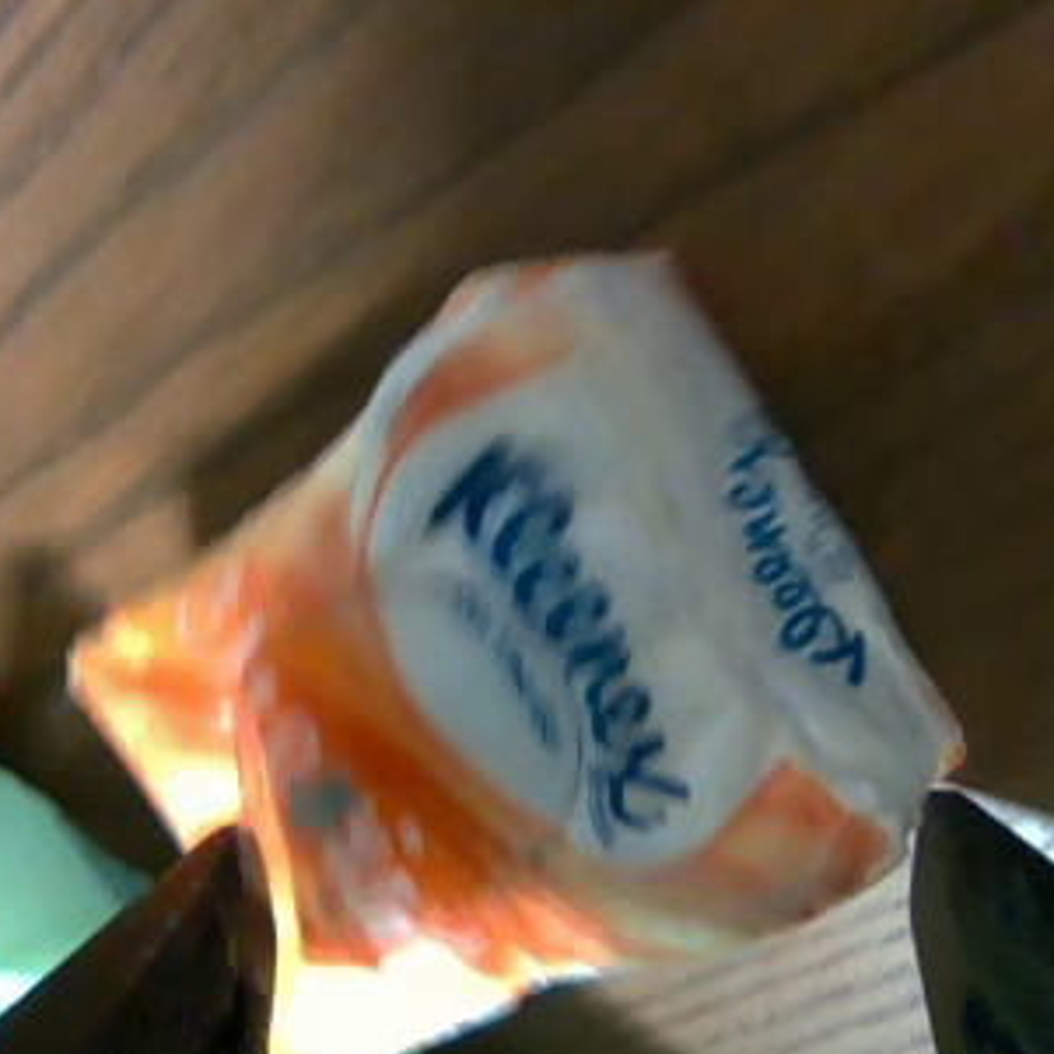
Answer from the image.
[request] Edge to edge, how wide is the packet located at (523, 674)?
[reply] About 4.5 centimetres.
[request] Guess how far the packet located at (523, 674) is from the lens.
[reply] About 8.1 centimetres.
